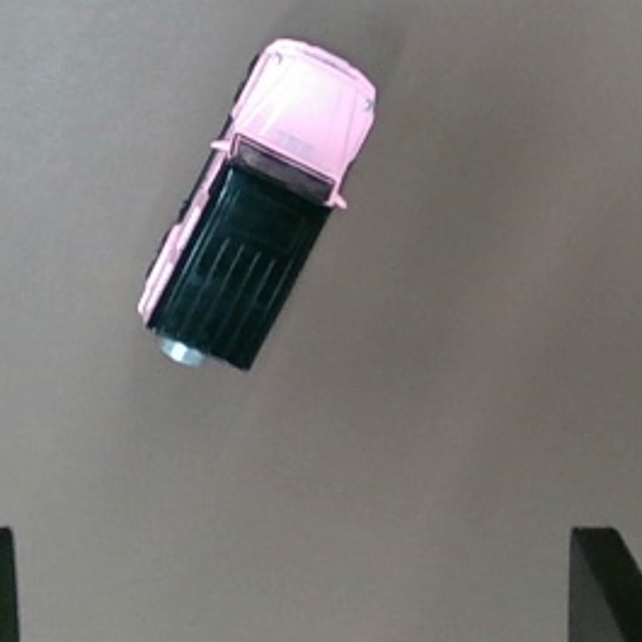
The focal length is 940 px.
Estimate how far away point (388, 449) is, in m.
0.419
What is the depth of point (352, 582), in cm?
42.7
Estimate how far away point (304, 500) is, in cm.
41.7
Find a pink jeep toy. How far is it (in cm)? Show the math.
Pixel: (236, 248)
Opposite edges: (184, 362), (336, 59)
Apparent size = sqrt((336 - 184)^2 + (362 - 59)^2) = 339 px
True size: about 13.1 cm
Distance from the camera = focal length * true size / apparent size = 940 * 13.1 / 339 = 36.3 cm
